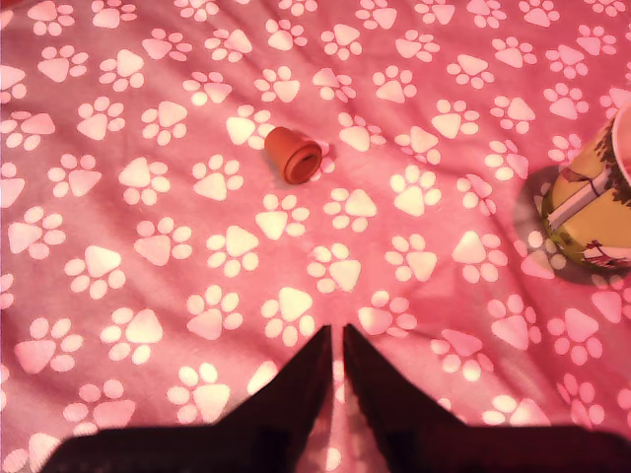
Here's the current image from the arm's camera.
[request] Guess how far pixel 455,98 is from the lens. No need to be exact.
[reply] About 13 inches from the camera.
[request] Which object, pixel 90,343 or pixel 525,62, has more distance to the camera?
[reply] Pixel 525,62 is further away.
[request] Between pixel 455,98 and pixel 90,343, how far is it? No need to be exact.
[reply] Around 11 inches, point to point.
